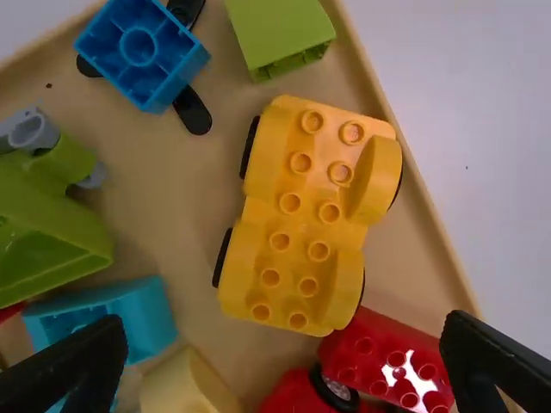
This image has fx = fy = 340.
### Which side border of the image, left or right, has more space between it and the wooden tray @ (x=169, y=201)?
Right

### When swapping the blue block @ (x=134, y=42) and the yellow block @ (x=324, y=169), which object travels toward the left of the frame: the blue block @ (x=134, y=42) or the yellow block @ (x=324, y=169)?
The yellow block

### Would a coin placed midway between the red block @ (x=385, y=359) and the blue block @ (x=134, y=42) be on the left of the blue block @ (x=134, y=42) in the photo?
No

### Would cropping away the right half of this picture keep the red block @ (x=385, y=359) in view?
No

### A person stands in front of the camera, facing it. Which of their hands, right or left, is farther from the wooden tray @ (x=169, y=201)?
Left

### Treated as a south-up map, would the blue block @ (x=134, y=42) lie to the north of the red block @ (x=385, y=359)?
No

